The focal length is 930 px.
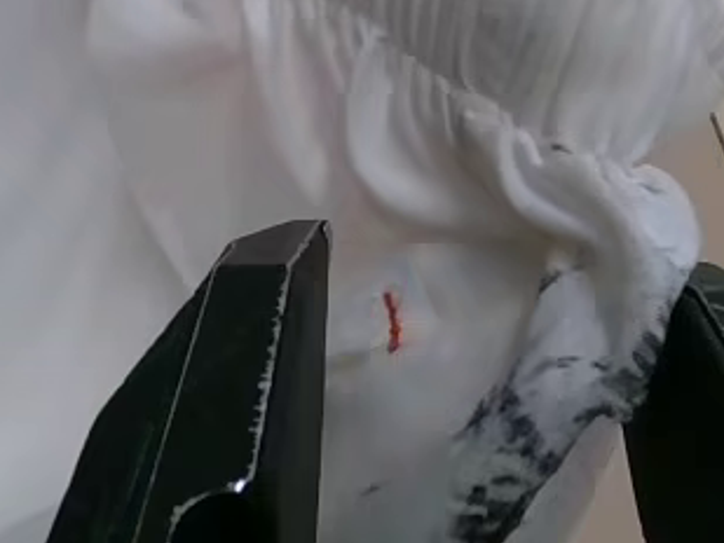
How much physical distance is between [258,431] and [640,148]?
4.4cm

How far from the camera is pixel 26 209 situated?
20.5 centimetres

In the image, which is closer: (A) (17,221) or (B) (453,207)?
(B) (453,207)

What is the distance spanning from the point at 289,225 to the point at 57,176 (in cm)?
13.5

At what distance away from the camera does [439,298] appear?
0.310 feet

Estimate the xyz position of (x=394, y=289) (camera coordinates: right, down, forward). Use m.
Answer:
(0.004, 0.002, 0.099)

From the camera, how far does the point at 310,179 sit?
11.4 cm

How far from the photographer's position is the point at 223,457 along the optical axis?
0.06 meters

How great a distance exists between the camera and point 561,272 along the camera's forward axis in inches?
3.13

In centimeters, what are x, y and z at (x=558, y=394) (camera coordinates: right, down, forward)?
(1.6, 1.0, 7.5)

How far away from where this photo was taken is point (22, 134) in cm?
20.8

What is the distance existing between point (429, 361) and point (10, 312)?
0.14 meters

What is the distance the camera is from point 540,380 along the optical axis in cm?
7.6

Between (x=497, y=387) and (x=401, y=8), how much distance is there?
0.04m

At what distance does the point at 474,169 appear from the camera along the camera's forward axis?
8.7cm

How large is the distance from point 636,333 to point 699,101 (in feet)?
0.08

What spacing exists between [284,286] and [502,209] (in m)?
0.02

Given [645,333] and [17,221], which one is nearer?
[645,333]

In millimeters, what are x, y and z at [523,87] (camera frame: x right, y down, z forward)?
(15, -17, 83)

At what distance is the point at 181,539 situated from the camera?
2.37 inches
